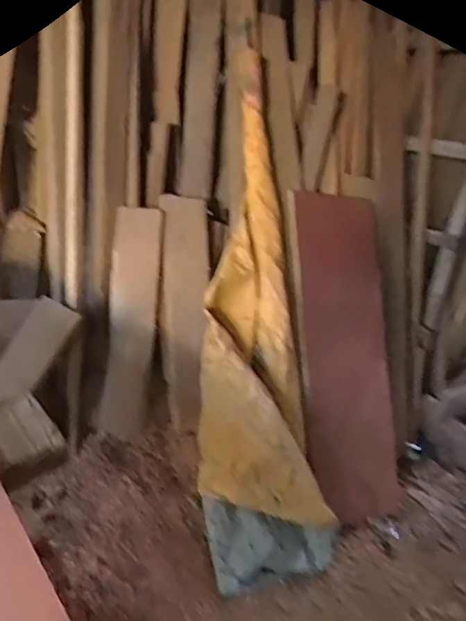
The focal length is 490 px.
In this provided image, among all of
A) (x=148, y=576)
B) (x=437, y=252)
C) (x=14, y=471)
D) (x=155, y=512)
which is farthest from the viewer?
(x=437, y=252)

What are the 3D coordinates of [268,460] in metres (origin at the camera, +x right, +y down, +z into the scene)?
(0.108, 0.463, 1.526)

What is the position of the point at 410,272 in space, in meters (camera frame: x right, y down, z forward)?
(0.827, -0.176, 2.302)

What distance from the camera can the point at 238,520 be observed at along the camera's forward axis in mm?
1518

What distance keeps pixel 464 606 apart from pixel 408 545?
0.233 m

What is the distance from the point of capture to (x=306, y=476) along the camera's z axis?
1534 millimetres

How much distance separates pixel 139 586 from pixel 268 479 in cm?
47.7

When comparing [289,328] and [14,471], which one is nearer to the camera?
[14,471]

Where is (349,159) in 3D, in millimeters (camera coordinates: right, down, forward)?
(501, -650, 2123)

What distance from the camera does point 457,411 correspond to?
7.129ft

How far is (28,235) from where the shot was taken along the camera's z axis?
5.615 feet

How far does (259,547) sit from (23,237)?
1280mm

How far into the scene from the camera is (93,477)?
1.611 meters

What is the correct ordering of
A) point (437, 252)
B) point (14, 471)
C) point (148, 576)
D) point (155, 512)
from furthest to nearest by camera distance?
point (437, 252) > point (155, 512) > point (148, 576) > point (14, 471)

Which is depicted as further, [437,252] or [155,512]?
[437,252]

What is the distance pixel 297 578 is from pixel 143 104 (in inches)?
69.42

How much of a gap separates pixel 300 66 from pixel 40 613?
208.9 cm

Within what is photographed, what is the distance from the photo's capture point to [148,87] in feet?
6.270

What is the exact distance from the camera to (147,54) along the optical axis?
6.146 feet

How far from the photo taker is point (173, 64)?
1918 mm

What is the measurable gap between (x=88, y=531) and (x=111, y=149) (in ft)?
4.149

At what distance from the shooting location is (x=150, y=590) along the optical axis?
1.424m
